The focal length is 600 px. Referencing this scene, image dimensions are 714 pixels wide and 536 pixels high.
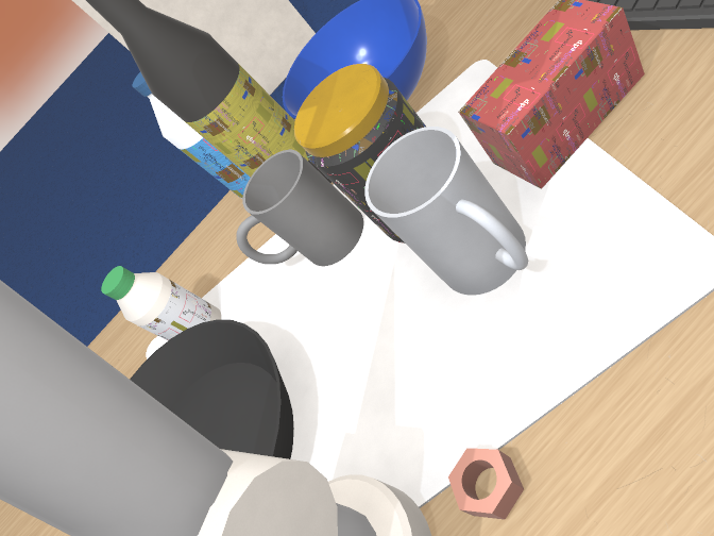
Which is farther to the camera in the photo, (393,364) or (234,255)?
(234,255)

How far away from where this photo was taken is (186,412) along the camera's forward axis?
603mm

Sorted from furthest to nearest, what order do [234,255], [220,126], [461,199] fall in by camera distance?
1. [234,255]
2. [220,126]
3. [461,199]

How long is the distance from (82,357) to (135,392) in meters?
0.030

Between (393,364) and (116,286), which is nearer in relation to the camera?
(393,364)

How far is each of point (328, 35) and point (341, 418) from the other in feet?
1.491

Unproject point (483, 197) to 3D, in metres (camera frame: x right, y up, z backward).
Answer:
(0.089, 0.049, -0.413)

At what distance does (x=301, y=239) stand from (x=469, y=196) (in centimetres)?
20.5

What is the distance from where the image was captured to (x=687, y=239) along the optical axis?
39.0cm

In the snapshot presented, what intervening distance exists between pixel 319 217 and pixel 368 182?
12.3 centimetres

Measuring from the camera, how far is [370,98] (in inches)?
17.17

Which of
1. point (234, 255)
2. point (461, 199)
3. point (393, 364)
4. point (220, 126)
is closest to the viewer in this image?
point (461, 199)

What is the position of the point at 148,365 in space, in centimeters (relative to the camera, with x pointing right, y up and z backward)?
(-20.7, -9.7, -61.2)

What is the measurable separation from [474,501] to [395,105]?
0.923 feet

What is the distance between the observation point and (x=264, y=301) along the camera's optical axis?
62.4 cm

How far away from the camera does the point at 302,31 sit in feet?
7.992

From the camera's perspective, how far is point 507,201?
49.9cm

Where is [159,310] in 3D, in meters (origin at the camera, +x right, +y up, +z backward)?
(-0.190, -0.041, -0.595)

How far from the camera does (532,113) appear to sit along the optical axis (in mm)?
438

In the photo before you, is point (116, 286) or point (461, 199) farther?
point (116, 286)

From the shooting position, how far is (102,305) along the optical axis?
2437mm

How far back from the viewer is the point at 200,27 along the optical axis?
7.390ft

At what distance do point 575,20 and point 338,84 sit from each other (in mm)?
190
